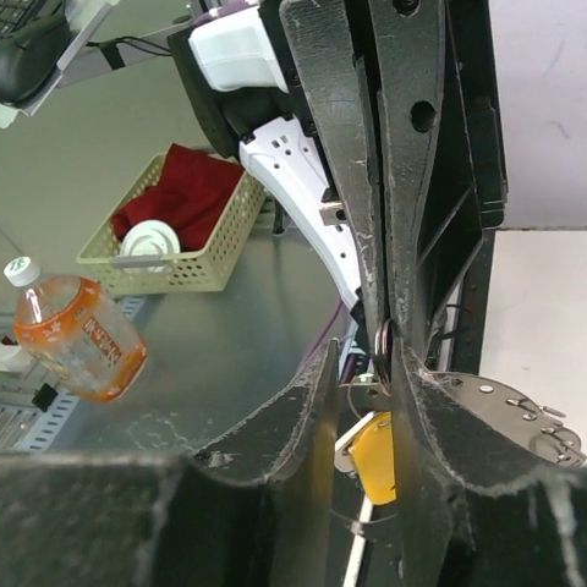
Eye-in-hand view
Would the bottle located at <73, 329> have to move rightward in the picture to reach its centre?
=> yes
Suppose a fan blew on the bottle located at <73, 329> from the side that faces away from the centre of the picture. Which way would it get pushed, left or right?
=> right
